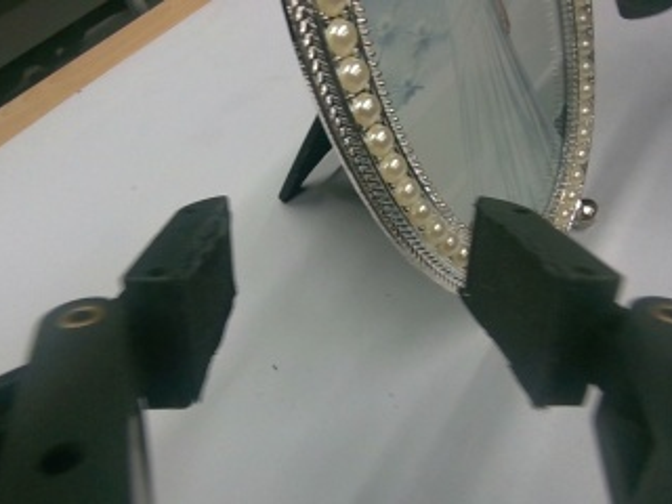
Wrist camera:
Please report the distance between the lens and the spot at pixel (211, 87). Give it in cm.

30.5 cm

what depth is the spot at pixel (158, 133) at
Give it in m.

0.281 m

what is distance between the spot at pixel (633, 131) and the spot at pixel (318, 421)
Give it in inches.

7.9 in

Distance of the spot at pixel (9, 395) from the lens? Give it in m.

0.068 m

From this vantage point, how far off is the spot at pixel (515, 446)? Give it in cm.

14.7 cm

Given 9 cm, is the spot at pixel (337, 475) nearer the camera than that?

No

